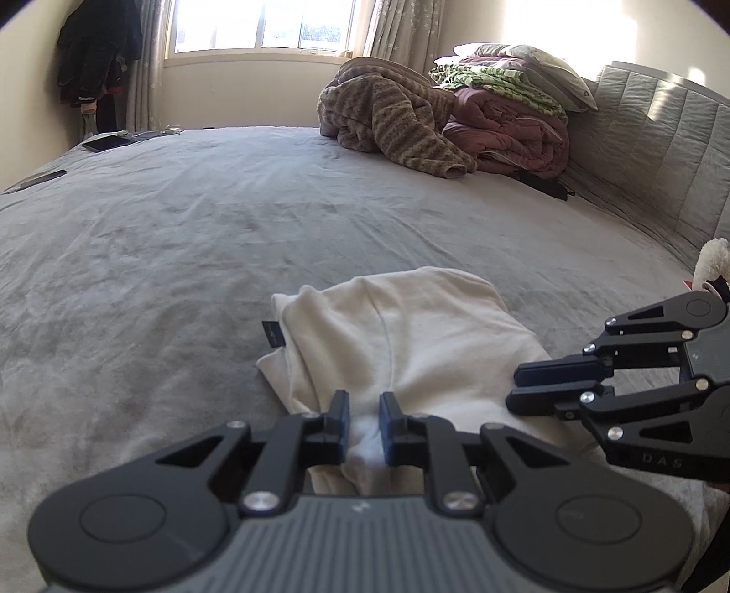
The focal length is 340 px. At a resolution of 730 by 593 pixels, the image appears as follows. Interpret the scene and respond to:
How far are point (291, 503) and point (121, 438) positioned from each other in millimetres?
147

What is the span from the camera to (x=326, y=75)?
79.19 inches

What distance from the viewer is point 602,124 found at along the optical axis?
0.906 metres

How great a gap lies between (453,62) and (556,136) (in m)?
0.583

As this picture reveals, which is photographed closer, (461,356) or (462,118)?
(461,356)

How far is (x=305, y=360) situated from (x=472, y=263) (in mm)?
276

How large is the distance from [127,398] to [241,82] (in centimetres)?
253.4

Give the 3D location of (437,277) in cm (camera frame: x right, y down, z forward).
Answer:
(5.8, -3.4, 25.3)

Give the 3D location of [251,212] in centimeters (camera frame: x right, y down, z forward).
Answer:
(-14.1, -14.1, 41.0)

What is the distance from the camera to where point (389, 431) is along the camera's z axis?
0.366ft

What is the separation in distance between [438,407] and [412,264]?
208 mm

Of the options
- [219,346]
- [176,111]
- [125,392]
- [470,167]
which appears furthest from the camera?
[176,111]

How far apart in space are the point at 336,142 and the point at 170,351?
3.217ft

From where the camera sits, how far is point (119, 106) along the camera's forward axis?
1540mm

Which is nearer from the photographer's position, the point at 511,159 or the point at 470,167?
the point at 470,167

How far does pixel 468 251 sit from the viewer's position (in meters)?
0.412

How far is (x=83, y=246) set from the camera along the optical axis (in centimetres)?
29.9

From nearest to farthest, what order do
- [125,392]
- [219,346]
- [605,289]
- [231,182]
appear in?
1. [125,392]
2. [219,346]
3. [605,289]
4. [231,182]

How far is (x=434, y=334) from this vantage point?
21.1cm

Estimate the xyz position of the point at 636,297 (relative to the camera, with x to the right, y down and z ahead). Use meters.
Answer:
(0.435, -0.039, 0.408)

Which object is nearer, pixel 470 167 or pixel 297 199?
pixel 297 199

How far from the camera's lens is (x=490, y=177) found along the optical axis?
91.6cm

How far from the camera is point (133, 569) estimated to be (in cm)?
3.6
